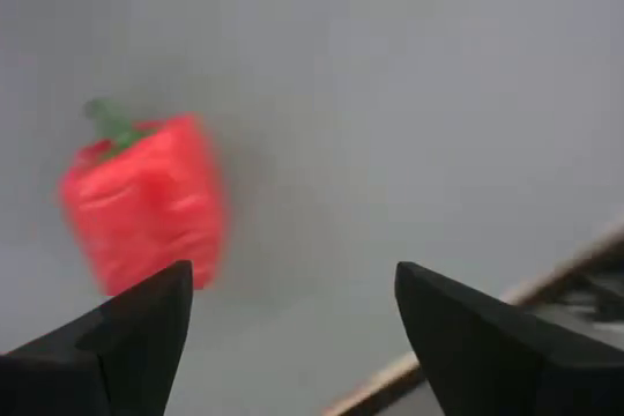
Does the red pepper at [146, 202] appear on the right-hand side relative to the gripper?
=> no
